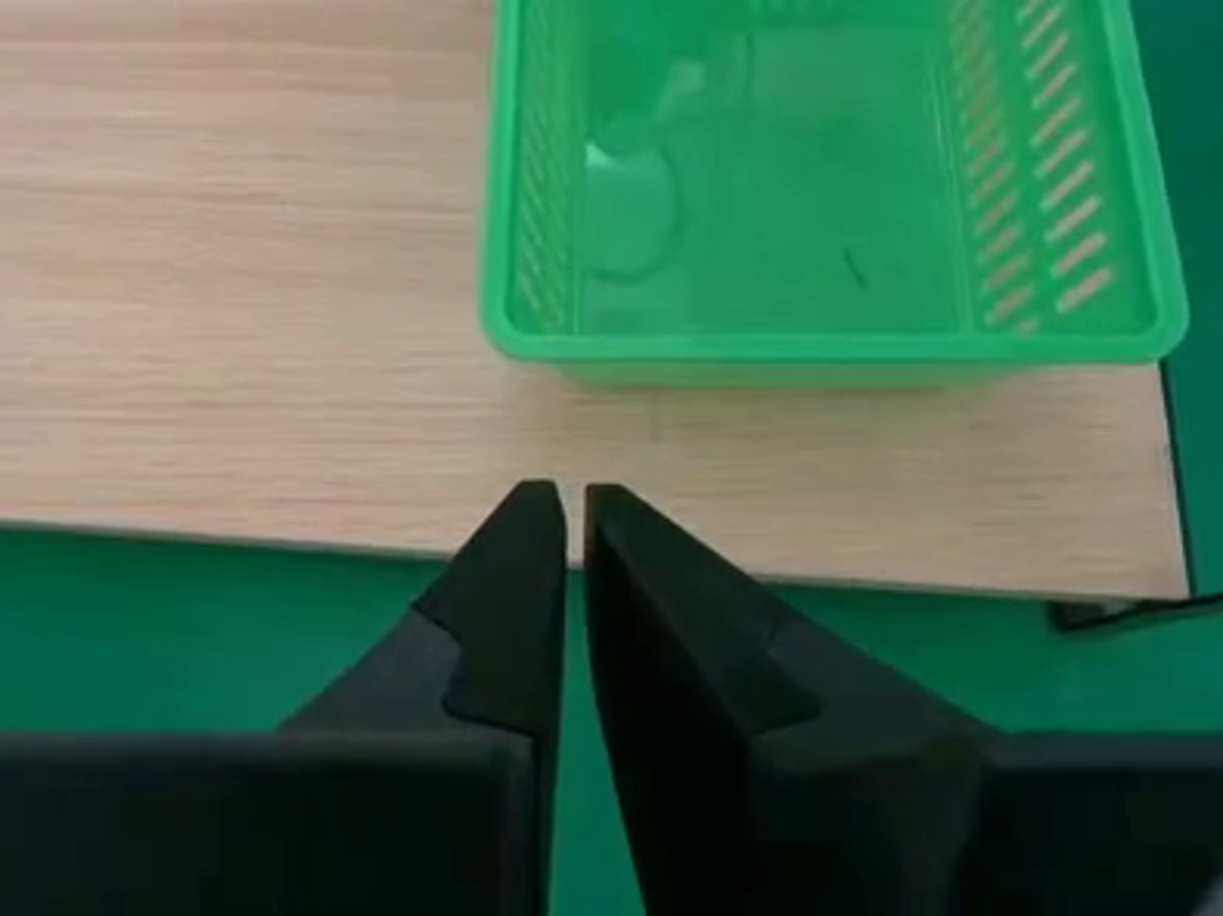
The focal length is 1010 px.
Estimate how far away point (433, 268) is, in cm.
24.1
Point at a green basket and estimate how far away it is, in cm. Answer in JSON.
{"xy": [827, 169], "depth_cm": 23.7}
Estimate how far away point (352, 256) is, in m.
0.244
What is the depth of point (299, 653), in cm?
25.6
